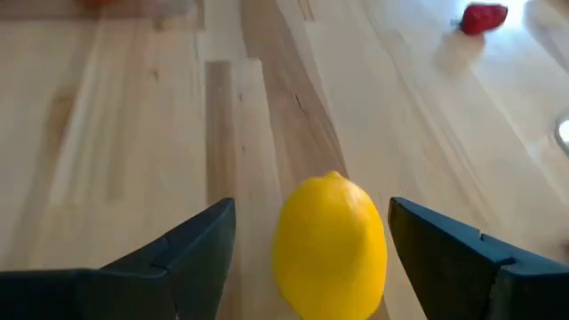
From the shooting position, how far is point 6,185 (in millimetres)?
163

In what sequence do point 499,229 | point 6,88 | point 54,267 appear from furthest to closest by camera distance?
point 6,88 > point 499,229 > point 54,267

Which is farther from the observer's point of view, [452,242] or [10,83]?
[10,83]

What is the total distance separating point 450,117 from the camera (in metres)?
0.22

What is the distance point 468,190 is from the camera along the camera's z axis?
0.605ft

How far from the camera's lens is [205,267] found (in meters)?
0.08

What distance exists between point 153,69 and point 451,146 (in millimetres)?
226

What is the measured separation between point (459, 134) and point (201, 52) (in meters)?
0.21

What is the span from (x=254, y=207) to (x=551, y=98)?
258mm

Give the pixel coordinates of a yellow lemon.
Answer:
[331,244]

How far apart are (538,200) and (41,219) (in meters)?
0.30

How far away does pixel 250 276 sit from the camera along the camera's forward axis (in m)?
0.15

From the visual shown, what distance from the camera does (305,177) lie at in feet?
0.59

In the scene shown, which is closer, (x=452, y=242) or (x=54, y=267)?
(x=452, y=242)

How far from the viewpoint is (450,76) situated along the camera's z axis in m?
0.24

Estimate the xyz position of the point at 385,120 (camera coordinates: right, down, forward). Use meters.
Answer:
(0.070, -0.030, 0.210)

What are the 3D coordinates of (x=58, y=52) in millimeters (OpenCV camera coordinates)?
(-180, -84, 221)

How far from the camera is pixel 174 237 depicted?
7.1cm
